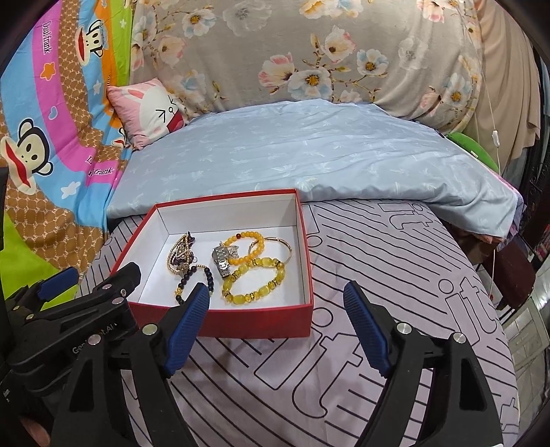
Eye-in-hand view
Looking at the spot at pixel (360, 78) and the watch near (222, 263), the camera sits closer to the watch near (222, 263).
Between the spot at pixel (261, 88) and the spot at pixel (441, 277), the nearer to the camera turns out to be the spot at pixel (441, 277).
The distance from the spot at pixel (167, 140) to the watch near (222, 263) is 74cm.
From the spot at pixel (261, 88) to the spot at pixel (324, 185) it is 84cm.
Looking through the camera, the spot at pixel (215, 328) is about 19cm away.
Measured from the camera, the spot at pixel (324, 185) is 36cm away.
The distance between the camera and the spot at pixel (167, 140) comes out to 74cm.
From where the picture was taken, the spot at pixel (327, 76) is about 83cm away.
